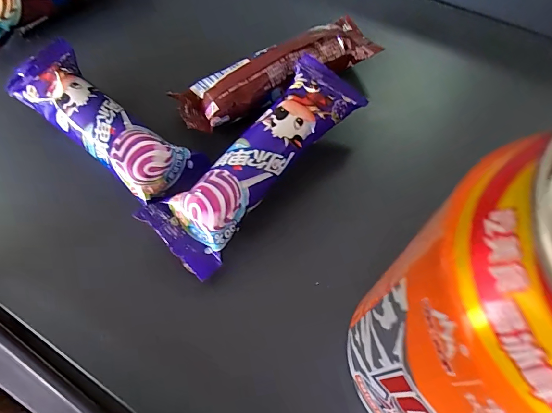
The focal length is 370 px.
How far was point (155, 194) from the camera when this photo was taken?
16.8 centimetres

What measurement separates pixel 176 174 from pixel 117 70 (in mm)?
106

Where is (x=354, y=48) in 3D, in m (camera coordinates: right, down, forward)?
(0.043, -0.087, 0.203)

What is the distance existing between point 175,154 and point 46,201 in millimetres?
108

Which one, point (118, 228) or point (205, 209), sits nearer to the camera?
point (205, 209)

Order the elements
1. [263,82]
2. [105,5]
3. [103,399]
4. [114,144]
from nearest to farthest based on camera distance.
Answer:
[103,399], [114,144], [263,82], [105,5]

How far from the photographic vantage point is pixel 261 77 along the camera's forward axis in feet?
0.620

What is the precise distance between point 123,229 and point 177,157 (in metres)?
0.062

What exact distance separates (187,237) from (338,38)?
13.3 cm

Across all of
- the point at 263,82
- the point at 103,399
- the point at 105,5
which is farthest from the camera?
the point at 105,5

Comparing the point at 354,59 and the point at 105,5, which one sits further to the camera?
the point at 105,5

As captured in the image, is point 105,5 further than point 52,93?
Yes

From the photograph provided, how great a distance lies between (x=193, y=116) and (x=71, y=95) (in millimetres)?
58

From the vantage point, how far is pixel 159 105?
21.7cm

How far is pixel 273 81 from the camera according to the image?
192mm

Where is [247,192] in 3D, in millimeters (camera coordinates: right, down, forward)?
(-12, -6, 156)

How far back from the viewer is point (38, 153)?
0.752 ft

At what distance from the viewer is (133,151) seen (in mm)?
167

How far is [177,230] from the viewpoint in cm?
16.1

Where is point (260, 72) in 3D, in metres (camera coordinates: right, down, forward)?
(-0.008, -0.068, 0.188)

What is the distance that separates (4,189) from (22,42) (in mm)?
95

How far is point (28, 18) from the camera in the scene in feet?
0.744

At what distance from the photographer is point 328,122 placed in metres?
0.173
